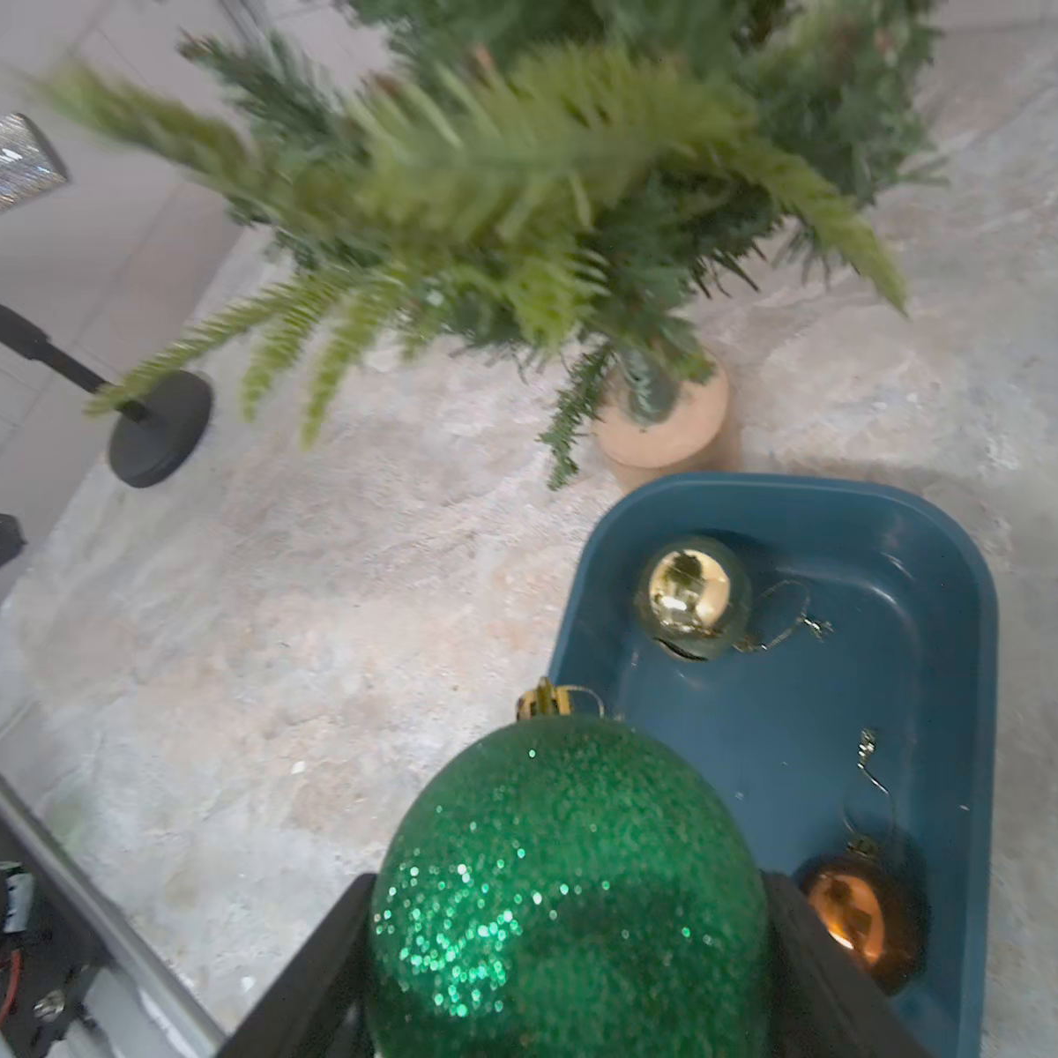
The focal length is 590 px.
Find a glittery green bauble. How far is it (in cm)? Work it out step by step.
Position in the image: (568, 897)
Endpoints: (376, 886), (762, 886)
Size in the image = 762 − 376 = 386 px
True size ≈ 5.4 cm
Depth = focal length × true size ÷ size in the image = 590 × 5.4 ÷ 386 = 8.3 cm
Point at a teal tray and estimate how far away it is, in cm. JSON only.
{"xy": [762, 718], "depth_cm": 29.3}
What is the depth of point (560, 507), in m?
0.383
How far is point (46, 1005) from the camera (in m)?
0.374
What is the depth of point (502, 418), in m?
0.430
